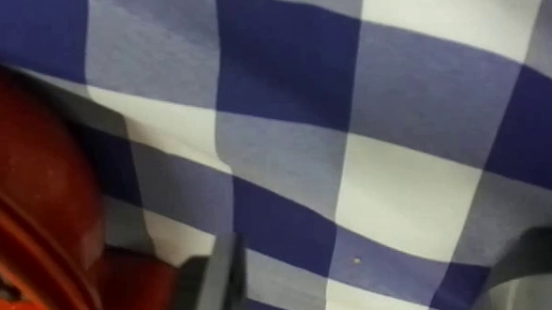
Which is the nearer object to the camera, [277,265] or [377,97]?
[377,97]

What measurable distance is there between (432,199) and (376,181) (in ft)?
0.059

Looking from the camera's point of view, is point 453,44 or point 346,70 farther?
point 346,70

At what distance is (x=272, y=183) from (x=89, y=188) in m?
0.066

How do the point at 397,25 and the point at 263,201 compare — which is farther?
the point at 263,201

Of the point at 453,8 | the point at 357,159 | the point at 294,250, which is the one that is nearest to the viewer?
the point at 453,8

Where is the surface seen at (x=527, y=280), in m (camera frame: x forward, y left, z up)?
(0.185, -0.069, -0.035)

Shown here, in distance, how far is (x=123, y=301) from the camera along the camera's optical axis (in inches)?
11.71

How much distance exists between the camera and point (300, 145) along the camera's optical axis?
21.1 centimetres

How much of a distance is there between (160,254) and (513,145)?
18.3cm

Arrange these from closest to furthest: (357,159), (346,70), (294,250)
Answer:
(346,70)
(357,159)
(294,250)

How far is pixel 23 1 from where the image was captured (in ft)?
0.683

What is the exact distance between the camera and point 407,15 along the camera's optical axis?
0.160 meters

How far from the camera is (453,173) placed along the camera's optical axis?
19.5cm

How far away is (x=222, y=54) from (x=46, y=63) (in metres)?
0.062

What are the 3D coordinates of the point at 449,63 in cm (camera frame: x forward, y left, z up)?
(16.5, -4.2, 2.2)

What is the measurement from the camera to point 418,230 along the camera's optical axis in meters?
0.222

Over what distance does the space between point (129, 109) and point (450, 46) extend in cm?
11.0

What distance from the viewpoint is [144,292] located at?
0.995ft

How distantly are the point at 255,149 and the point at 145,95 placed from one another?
38 mm

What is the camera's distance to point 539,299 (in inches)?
7.03

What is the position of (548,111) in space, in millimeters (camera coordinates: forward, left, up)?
(166, -67, 10)

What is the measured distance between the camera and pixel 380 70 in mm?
175
